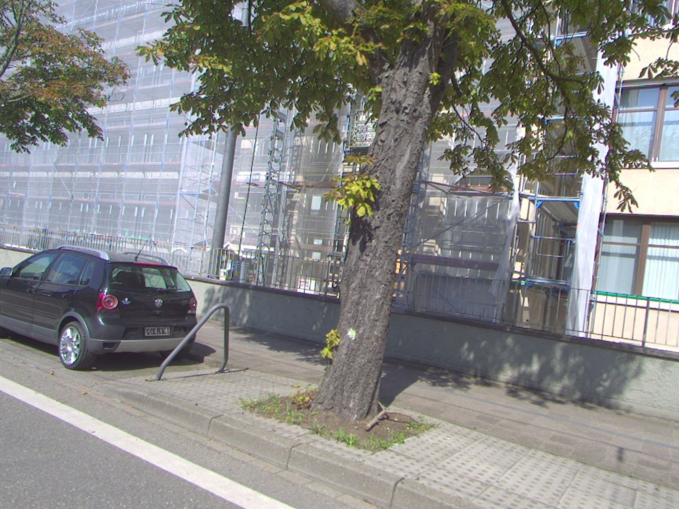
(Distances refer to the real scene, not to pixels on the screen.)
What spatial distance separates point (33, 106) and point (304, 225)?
8.67 m

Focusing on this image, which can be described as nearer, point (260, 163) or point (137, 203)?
point (260, 163)

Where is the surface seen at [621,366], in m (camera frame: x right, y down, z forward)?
(4.20, 1.59, 6.88)

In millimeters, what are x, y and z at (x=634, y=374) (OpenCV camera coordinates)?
(4352, 1686, 6765)

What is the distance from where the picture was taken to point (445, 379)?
25.8ft

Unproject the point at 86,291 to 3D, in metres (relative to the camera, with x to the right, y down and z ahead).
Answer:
(-3.19, 0.46, 6.63)

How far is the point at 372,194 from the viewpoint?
15.8 feet

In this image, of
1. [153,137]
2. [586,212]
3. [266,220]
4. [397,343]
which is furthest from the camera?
[153,137]

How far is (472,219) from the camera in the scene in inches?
517

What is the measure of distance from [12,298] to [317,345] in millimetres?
5023

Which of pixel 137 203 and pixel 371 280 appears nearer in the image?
pixel 371 280

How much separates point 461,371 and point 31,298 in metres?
6.58

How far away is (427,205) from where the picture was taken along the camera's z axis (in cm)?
1546

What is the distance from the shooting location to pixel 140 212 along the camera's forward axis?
90.1 ft

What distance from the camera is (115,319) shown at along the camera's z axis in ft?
21.5

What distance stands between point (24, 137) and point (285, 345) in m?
9.12

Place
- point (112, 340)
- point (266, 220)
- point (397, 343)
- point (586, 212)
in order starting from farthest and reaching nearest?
point (266, 220), point (586, 212), point (397, 343), point (112, 340)

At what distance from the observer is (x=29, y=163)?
35178 millimetres

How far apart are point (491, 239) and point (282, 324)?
19.4 ft

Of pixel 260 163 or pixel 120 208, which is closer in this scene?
pixel 260 163

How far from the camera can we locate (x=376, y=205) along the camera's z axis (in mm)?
4849

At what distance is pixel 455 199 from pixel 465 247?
7.84ft

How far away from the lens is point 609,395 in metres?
6.92
